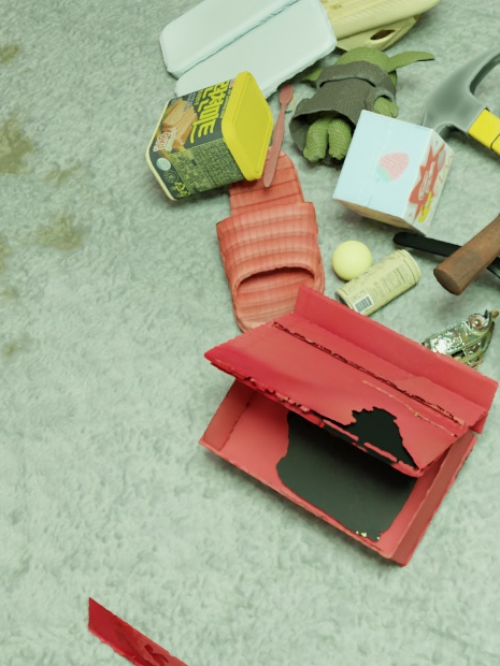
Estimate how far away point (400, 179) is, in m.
0.942
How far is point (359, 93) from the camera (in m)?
1.033
